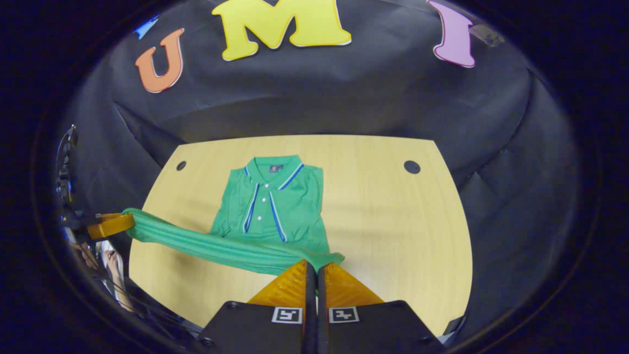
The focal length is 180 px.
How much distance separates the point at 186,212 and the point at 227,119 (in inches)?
15.17

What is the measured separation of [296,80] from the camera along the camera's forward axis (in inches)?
16.33

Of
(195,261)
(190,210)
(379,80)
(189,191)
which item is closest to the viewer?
(195,261)

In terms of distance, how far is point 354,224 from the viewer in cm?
38.7

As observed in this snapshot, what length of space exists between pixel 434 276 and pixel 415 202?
22.9 centimetres

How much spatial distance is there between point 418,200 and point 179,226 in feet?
2.274

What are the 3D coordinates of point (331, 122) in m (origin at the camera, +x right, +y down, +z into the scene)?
(0.056, -0.201, 0.543)

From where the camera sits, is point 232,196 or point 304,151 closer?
point 232,196

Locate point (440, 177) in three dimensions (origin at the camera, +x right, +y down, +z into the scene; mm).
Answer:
(392, -3, 448)

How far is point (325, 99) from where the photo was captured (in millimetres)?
466

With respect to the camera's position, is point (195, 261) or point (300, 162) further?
point (300, 162)

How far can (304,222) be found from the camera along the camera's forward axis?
0.388 meters

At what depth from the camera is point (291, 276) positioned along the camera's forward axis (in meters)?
0.105

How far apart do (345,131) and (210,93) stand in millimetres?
488

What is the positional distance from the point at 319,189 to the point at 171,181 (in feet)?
1.864

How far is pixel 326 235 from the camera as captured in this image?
373 mm

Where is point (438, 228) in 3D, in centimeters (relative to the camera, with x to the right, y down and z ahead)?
(31.6, 14.5, 34.5)

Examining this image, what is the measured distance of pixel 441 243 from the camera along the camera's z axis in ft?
1.044

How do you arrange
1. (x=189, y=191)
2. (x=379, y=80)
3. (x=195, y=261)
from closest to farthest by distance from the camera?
(x=195, y=261), (x=379, y=80), (x=189, y=191)

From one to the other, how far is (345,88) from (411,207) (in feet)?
1.313

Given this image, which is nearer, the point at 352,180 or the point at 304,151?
the point at 352,180

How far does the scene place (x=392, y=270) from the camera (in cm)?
30.1

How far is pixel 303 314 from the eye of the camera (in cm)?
5.8
